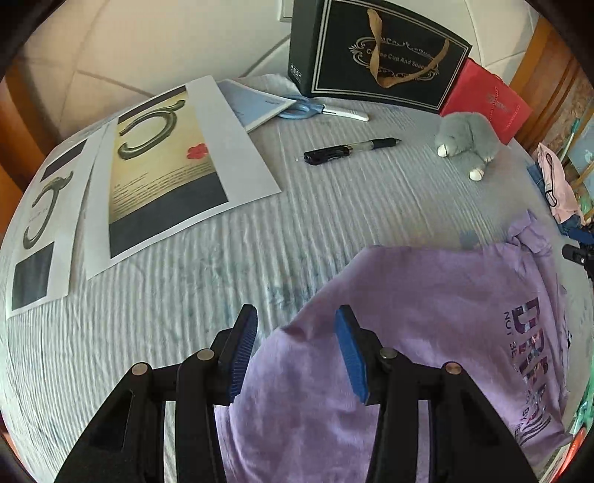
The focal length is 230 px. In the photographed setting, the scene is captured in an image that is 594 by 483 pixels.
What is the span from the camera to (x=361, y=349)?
8.2 cm

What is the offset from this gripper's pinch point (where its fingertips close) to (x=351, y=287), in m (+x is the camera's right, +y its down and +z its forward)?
(0.040, -0.011, 0.027)

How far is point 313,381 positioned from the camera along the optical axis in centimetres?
13.1

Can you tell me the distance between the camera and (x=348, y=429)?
0.121 m

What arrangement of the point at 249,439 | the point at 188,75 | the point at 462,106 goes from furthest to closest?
the point at 188,75 > the point at 462,106 > the point at 249,439

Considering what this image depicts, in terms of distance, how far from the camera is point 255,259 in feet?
0.573

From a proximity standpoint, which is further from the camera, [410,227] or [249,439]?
[410,227]

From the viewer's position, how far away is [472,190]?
238mm

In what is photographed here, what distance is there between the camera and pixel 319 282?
171 mm

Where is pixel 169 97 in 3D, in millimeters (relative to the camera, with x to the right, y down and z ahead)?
(-201, -250, 263)

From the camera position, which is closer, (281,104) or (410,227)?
(410,227)

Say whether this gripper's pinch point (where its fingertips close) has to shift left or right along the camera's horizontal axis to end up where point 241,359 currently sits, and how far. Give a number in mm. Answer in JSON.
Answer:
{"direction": "left", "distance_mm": 22}

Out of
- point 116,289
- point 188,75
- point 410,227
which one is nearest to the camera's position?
point 116,289

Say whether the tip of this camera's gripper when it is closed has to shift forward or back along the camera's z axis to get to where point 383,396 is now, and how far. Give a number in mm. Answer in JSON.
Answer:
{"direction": "back", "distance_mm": 68}

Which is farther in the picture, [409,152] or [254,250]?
[409,152]

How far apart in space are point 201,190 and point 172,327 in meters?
0.124

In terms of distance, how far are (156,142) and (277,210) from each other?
0.189m

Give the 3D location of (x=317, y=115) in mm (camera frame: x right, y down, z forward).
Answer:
(31, -182, 263)

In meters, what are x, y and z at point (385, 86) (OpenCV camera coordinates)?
(0.136, -0.249, 0.254)

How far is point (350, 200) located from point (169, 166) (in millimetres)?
191

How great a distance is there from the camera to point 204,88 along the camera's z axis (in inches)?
10.58

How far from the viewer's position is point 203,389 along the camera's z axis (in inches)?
2.30

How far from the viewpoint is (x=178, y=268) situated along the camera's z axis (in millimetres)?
166

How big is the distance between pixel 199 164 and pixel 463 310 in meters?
0.293

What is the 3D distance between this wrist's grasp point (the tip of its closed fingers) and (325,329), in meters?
0.026

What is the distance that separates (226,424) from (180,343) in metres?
0.067

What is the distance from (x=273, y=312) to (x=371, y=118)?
11.35 inches
